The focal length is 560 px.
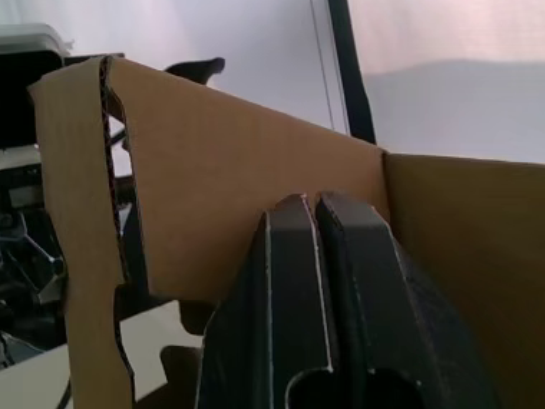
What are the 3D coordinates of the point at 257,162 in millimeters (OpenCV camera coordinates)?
(-3, -8, 104)

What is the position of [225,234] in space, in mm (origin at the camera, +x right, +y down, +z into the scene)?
(-8, 5, 98)

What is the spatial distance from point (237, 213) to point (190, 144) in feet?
0.048

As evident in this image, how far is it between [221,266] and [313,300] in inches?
1.26

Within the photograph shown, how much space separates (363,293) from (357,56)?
0.969m

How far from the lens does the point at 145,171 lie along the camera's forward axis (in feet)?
0.296

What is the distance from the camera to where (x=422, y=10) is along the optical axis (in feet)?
2.887

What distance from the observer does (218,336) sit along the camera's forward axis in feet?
0.222

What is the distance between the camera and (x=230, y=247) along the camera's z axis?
9.8 centimetres

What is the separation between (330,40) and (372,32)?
90 mm

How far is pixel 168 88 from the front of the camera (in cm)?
9.5

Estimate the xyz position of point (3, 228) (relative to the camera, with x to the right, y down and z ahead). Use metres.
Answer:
(-0.107, 0.010, 0.224)

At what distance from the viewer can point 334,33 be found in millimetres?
1004

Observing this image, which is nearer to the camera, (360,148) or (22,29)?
(360,148)

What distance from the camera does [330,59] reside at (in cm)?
103.1

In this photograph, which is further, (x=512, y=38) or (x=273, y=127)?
(x=512, y=38)

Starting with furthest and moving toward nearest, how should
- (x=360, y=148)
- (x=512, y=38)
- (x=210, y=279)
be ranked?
1. (x=512, y=38)
2. (x=360, y=148)
3. (x=210, y=279)

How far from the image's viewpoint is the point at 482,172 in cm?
10.5

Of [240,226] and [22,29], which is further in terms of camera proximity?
[22,29]

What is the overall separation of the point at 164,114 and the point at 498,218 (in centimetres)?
6.1

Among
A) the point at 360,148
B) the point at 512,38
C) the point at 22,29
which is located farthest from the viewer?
the point at 512,38

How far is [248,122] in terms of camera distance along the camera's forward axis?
0.105 m
